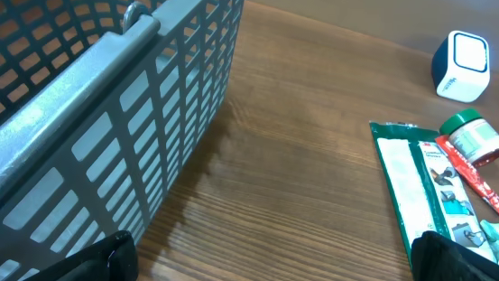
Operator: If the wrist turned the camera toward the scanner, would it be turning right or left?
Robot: right
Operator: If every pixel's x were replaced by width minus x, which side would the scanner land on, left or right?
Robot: left
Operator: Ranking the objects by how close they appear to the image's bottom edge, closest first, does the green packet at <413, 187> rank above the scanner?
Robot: yes
